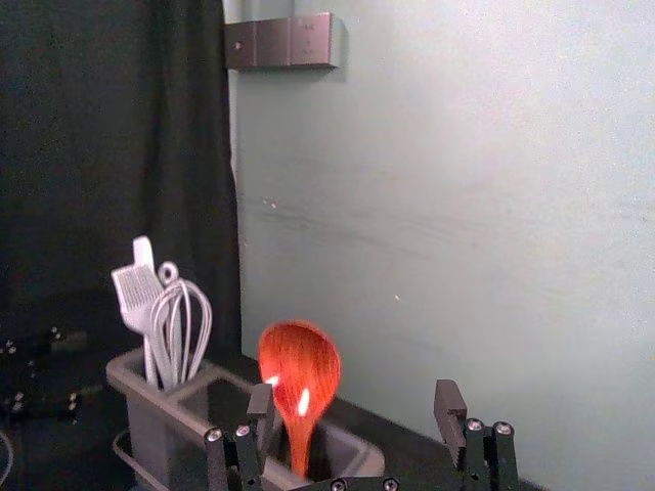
Input: How far away does the spot at [242, 189] sit from the point where this was shot? Tell me briefly.
Output: Its depth is about 99.3 centimeters.
Input: What depth does the camera see the spot at [330, 451] at? Tell me briefly.
Output: Roughly 27.9 centimeters.
Input: What's the distance from my viewpoint to the spot at [90, 450]? Tell me briefly.
Output: That's 44.9 centimeters.
Input: Hey, which is nearer the camera, the spot at [96, 328] or the spot at [242, 140]? Tell me briefly.
Output: the spot at [96, 328]
Input: Not the pixel distance, the real one: how far is the spot at [528, 383] from the spot at [96, 328]? Tell me briefly.
Output: My estimate is 78.9 centimeters.
Input: From the camera, how far is the spot at [528, 383]? Tell me briefly.
Output: I'd say 73.2 centimeters.
